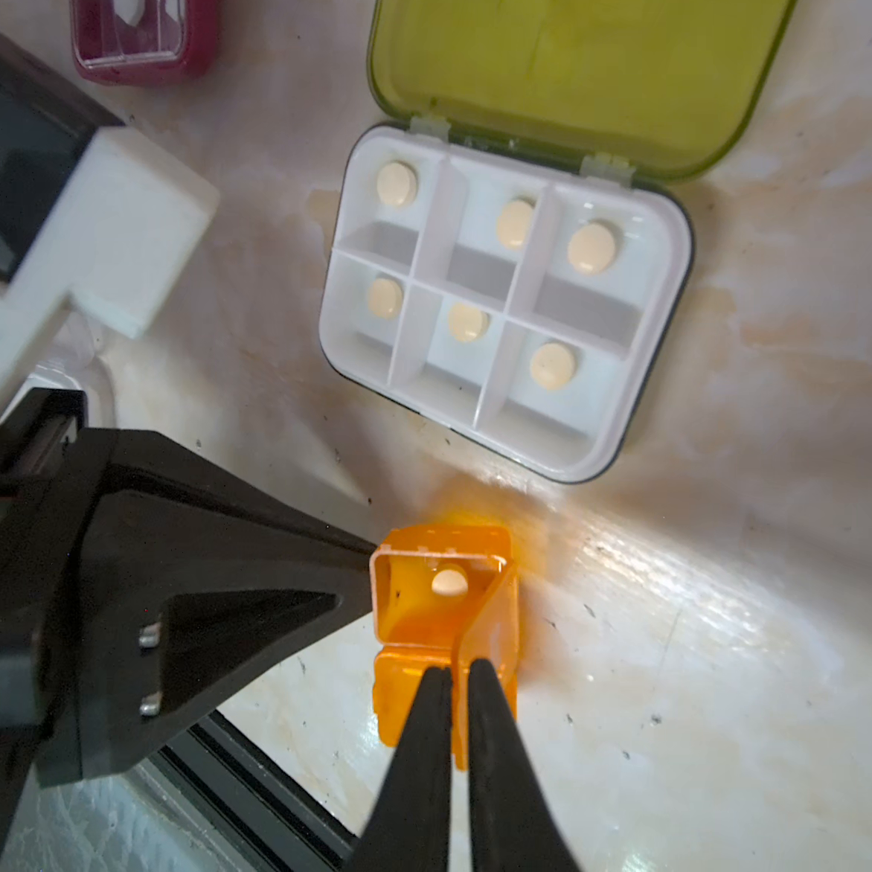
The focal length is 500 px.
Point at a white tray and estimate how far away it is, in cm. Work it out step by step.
Position in the image: (428, 244)
Opposite edges: (328, 265), (656, 349)
Span in the image = √((656 − 328)² + (349 − 265)²) = 339 px
Actual span ≈ 9.6 cm
Distance = focal length × actual span ÷ span in the image = 500 × 9.6 ÷ 339 = 14.2 cm
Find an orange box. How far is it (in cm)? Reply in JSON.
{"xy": [438, 625], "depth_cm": 14.2}
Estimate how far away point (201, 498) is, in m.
0.138
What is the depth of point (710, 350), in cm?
12.3
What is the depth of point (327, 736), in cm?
20.6
